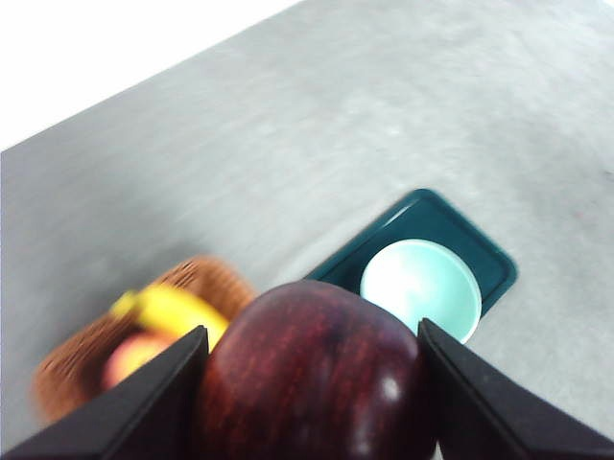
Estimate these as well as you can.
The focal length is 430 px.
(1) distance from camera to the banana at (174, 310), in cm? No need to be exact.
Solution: The banana at (174, 310) sits about 38 cm away.
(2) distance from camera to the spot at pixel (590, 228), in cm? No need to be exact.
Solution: The spot at pixel (590, 228) sits about 58 cm away.
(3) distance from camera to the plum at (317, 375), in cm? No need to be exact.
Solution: The plum at (317, 375) sits about 9 cm away.
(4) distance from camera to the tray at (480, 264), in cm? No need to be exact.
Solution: The tray at (480, 264) sits about 53 cm away.
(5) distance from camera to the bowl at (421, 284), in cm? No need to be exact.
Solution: The bowl at (421, 284) sits about 49 cm away.
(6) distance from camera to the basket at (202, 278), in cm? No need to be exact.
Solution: The basket at (202, 278) sits about 43 cm away.
